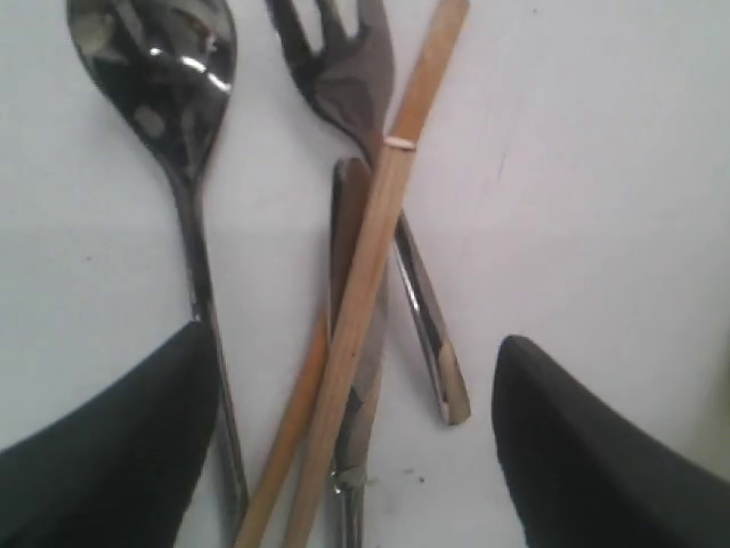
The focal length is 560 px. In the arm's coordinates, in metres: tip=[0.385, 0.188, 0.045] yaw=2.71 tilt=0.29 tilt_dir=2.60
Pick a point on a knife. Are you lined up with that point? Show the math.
Knife: pixel (350, 217)
Spot straight below the gripper: (324, 323)
Offset right in the image ≈ 0.006 m
Offset up in the image ≈ 0.029 m
Image right, in the arm's axes = (cos(yaw), sin(yaw)) = (cos(2.71), sin(2.71)) = (-0.908, 0.418)
Image up, in the arm's axes = (-sin(yaw), cos(yaw)) = (-0.418, -0.908)
Move = offset right × image right + offset up × image up = 0.006 × (-0.908, 0.418) + 0.029 × (-0.418, -0.908) = (-0.018, -0.024) m
New position = tip + move = (0.385, 0.188) + (-0.018, -0.024) = (0.367, 0.164) m
Length of the move = √((-0.018)² + (-0.024)²) = 0.030 m
Lined up (within 0.02 m)? 0.030 ≥ 0.02, so no
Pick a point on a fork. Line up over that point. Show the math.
Fork: pixel (343, 69)
Spot straight below the gripper: (324, 323)
Offset right in the image ≈ 0.006 m
Offset up in the image ≈ 0.064 m
Image right, in the arm's axes = (cos(yaw), sin(yaw)) = (cos(2.71), sin(2.71)) = (-0.908, 0.418)
Image up, in the arm's axes = (-sin(yaw), cos(yaw)) = (-0.418, -0.908)
Move = offset right × image right + offset up × image up = 0.006 × (-0.908, 0.418) + 0.064 × (-0.418, -0.908) = (-0.032, -0.056) m
New position = tip + move = (0.385, 0.188) + (-0.032, -0.056) = (0.353, 0.132) m
Length of the move = √((-0.032)² + (-0.056)²) = 0.064 m
Lined up to begin with (within 0.02 m)? 0.064 ≥ 0.02, so no
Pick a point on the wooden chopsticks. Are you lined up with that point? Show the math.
Wooden chopsticks: pixel (376, 252)
Spot straight below the gripper: (324, 323)
Offset right in the image ≈ 0.012 m
Offset up in the image ≈ 0.021 m
Image right, in the arm's axes = (cos(yaw), sin(yaw)) = (cos(2.71), sin(2.71)) = (-0.908, 0.418)
Image up, in the arm's axes = (-sin(yaw), cos(yaw)) = (-0.418, -0.908)
Move = offset right × image right + offset up × image up = 0.012 × (-0.908, 0.418) + 0.021 × (-0.418, -0.908) = (-0.020, -0.014) m
New position = tip + move = (0.385, 0.188) + (-0.020, -0.014) = (0.365, 0.174) m
Length of the move = √((-0.020)² + (-0.014)²) = 0.024 m
Lined up (within 0.02 m)? 0.024 ≥ 0.02, so no
